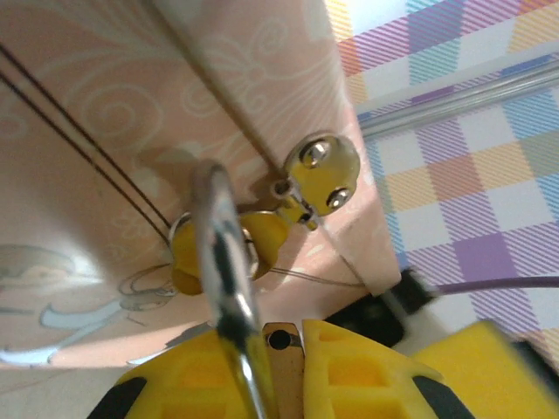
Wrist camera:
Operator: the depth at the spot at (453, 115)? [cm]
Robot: 74.6 cm
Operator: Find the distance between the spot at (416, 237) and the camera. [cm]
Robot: 69.4 cm
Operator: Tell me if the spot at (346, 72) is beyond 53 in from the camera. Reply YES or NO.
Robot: NO
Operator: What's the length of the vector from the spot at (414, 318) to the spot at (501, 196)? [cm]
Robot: 61.7 cm
